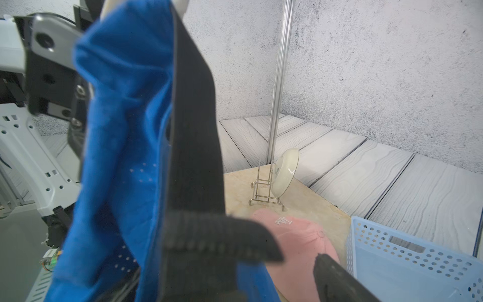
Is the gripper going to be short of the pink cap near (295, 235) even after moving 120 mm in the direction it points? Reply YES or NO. YES
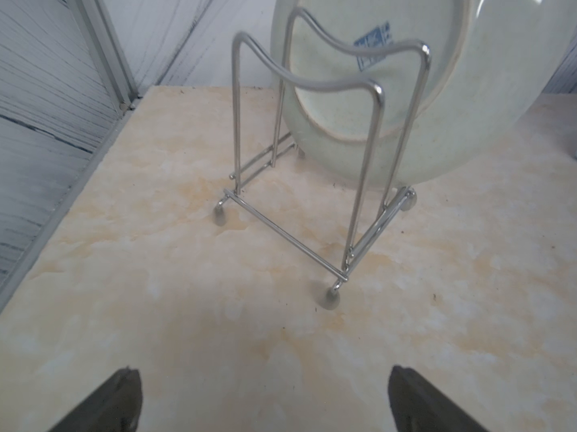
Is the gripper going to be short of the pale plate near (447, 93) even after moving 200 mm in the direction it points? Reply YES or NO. NO
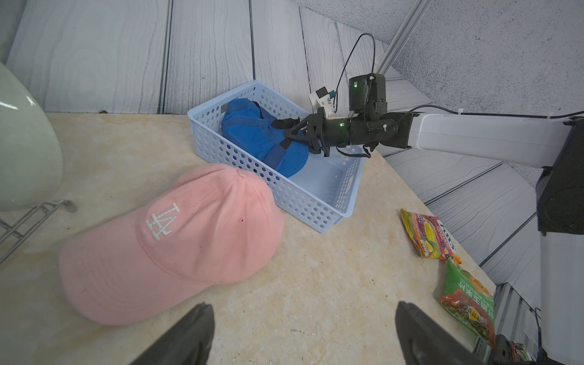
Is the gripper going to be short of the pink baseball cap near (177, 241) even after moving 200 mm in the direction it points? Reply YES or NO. NO
